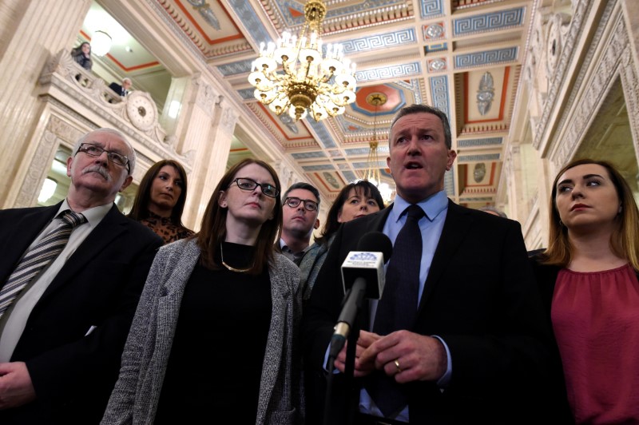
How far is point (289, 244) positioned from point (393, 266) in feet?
5.58

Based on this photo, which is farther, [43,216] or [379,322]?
[43,216]

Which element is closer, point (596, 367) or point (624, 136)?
point (596, 367)

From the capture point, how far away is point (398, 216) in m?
1.28

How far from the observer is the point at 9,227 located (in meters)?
1.58

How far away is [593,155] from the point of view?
3.89m

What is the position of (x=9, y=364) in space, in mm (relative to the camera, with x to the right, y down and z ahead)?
(-1090, 536, 1258)

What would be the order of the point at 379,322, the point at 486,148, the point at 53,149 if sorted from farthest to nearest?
the point at 486,148 > the point at 53,149 > the point at 379,322

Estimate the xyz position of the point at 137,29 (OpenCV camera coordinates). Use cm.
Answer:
(-322, -323, 633)

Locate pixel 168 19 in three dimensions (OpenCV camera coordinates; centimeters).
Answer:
(-282, -361, 669)

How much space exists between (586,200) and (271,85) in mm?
4891

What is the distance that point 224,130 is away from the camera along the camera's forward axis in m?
8.48

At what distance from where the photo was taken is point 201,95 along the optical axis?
25.3ft

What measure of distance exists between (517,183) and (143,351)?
29.1 feet

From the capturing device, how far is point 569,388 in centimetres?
125

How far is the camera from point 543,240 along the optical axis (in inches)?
217

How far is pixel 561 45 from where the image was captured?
14.4 ft

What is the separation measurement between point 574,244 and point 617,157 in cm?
315

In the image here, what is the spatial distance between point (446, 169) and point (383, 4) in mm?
6049

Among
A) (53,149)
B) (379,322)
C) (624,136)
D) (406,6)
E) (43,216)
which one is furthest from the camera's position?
(406,6)

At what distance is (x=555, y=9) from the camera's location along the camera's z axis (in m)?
5.25

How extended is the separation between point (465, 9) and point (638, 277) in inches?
243

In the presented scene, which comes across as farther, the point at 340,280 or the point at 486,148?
the point at 486,148
